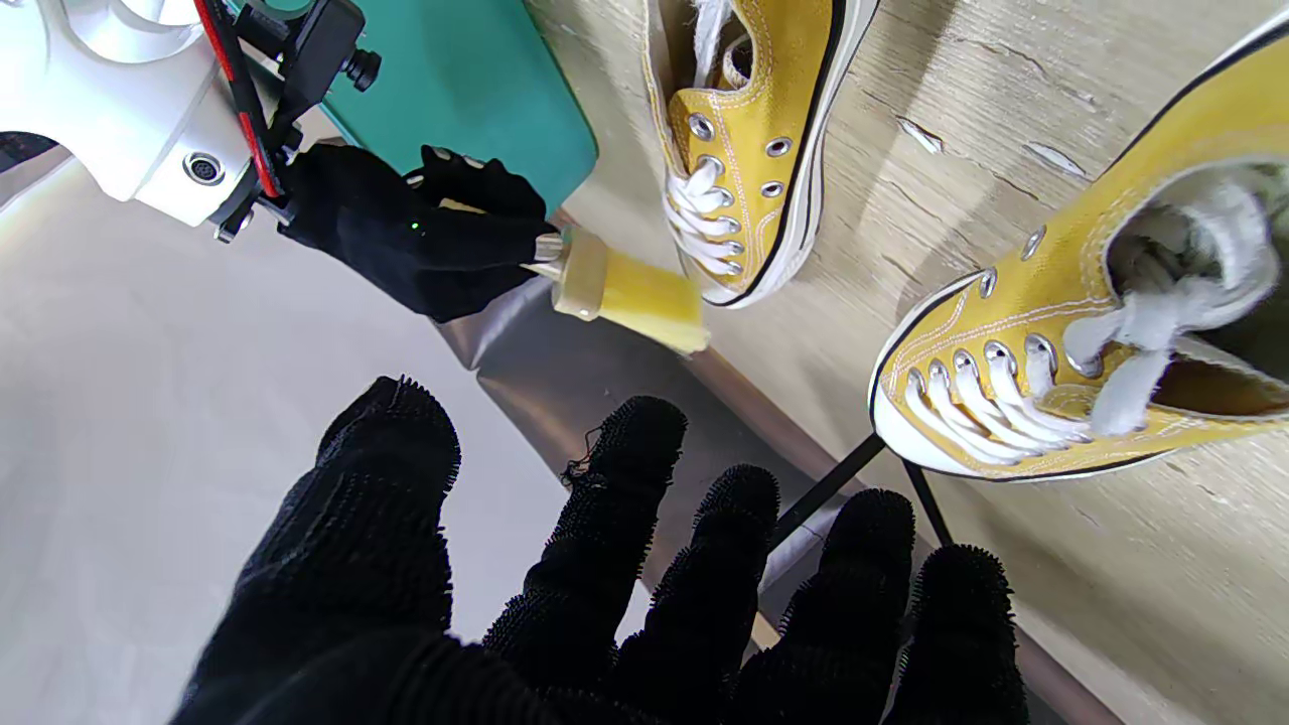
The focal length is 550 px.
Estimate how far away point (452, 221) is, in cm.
24.3
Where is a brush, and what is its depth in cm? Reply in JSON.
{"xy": [625, 289], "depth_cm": 27.8}
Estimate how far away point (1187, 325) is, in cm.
10.6
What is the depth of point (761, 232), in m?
0.242
